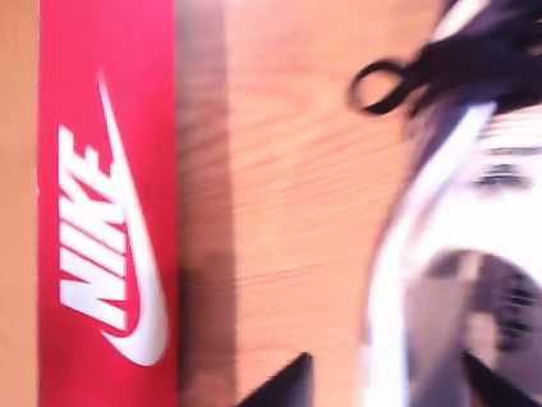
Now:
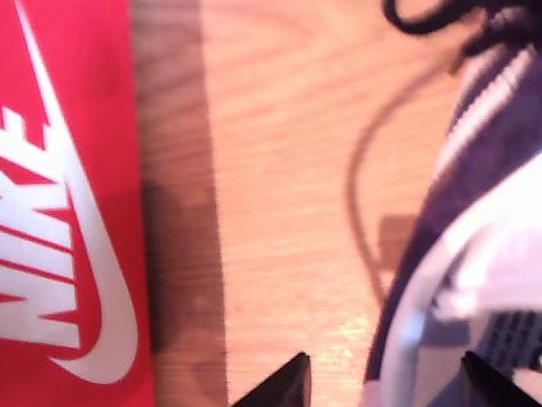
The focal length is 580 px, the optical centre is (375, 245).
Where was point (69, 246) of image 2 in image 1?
[123, 251]
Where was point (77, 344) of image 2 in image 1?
[122, 326]
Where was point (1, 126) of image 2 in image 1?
[83, 158]
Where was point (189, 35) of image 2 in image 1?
[218, 108]
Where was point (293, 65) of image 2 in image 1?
[294, 126]
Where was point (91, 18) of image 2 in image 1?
[148, 93]
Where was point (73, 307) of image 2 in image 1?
[122, 297]
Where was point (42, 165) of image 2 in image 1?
[108, 189]
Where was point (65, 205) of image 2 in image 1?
[122, 220]
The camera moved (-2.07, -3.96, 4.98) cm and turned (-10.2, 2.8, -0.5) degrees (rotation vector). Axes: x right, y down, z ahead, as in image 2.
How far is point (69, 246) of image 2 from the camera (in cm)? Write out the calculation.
Same point in image 1: (123, 251)
Lens distortion: small
With the camera's turn undone = (123, 251) rotated by (10.2, -2.8, 0.5) degrees = (85, 143)
Shift in y = 143 - 246 = -103 px
Pixels from centre = 143 - 245 = -102 px
Depth = (focal length · move down - pixels from centre · move ahead) / shift = (580 · (-3.96) - (-102) · 4.98) / (-103) = (-2296.8 - (-507.96)) / (-103) = -1788.84 / (-103) = 17.4 cm
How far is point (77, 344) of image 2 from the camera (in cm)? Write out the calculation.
Same point in image 1: (122, 326)
Lens distortion: small
With the camera's turn undone = (122, 326) rotated by (10.2, -2.8, 0.5) degrees = (90, 220)
Shift in y = 220 - 344 = -124 px
Pixels from centre = 220 - 245 = -25 px
Depth = (focal length · move down - pixels from centre · move ahead) / shift = (580 · (-3.96) - (-25) · 4.98) / (-124) = (-2296.8 - (-124.5)) / (-124) = -2172.3 / (-124) = 17.5 cm
